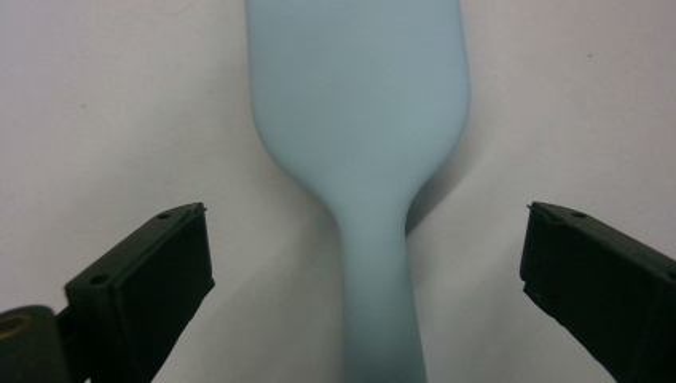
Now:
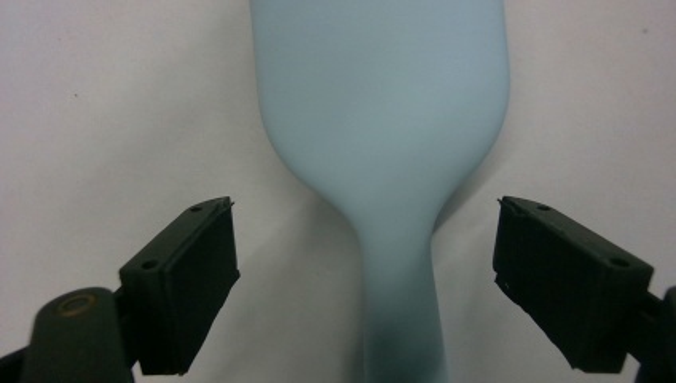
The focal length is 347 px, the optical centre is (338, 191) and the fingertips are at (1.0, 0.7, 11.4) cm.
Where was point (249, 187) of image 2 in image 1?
[242, 193]
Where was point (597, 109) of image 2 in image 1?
[554, 120]
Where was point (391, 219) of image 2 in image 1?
[369, 209]
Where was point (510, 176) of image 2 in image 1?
[480, 178]
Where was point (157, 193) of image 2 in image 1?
[153, 200]
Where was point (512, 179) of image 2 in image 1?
[482, 181]
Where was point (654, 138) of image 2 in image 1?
[606, 144]
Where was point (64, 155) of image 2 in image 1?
[67, 161]
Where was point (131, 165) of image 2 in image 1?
[130, 172]
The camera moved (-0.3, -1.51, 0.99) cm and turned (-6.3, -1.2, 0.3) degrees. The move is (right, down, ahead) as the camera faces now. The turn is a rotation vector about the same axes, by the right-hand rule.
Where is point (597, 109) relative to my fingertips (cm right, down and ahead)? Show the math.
In image 1: (554, 120)
Lens distortion: small
Corrected for the turn = (554, 120) rotated by (6.3, 1.2, -0.3) degrees = (570, 77)
Parallax in y = 77 - 109 = -32 px
Pixels from centre = 77 - 191 = -114 px
Depth = (focal length * move down - pixels from centre * move ahead) / parallax = (347 * (-1.51) - (-114) * 0.99) / (-32) = (-523.97 - (-112.86)) / (-32) = -411.11 / (-32) = 12.8 cm
Right of the camera = (x - centre x) * depth / focal length = (597 - 338) * 12.8 / 347 = 9.6 cm
Down from the camera = (y - centre y) * depth / focal length = (109 - 191) * 12.8 / 347 = -3.0 cm
From the fingertips = (right, down, depth) - fingertips = (9.6, -3.0, 12.8) - (1.0, 0.7, 11.4) = (8.6, -3.7, 1.4) cm
Between the fingers? no
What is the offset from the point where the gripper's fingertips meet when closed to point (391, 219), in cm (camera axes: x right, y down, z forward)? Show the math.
In image 1: (369, 209)
Lens distortion: small
Corrected for the turn = (369, 209) rotated by (6.3, 1.2, -0.3) degrees = (376, 171)
Parallax in y = 171 - 219 = -48 px
Pixels from centre = 171 - 191 = -20 px
Depth = (focal length * move down - pixels from centre * move ahead) / parallax = (347 * (-1.51) - (-20) * 0.99) / (-48) = (-523.97 - (-19.8)) / (-48) = -504.17 / (-48) = 10.5 cm
Right of the camera = (x - centre x) * depth / focal length = (391 - 338) * 10.5 / 347 = 1.6 cm
Down from the camera = (y - centre y) * depth / focal length = (219 - 191) * 10.5 / 347 = 0.8 cm
From the fingertips = (right, down, depth) - fingertips = (1.6, 0.8, 10.5) - (1.0, 0.7, 11.4) = (0.6, 0.1, -0.9) cm
Between the fingers? yes
